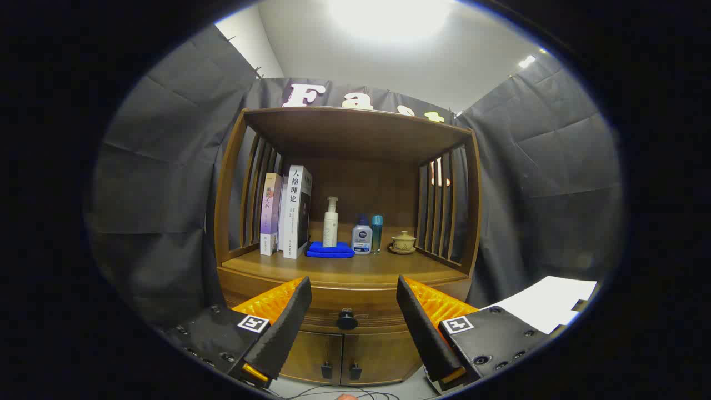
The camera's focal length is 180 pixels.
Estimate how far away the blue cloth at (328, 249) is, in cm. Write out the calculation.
Actual size ≈ 12.4 cm
Edges: (308, 249), (353, 250)
Apparent size = sqrt((353 - 308)^2 + (250 - 249)^2) = 45 px
Distance from the camera = focal length * actual size / apparent size = 180 * 12.4 / 45 = 49.6 cm
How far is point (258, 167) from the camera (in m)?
0.443
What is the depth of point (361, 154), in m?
0.597
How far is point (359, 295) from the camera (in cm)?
28.9
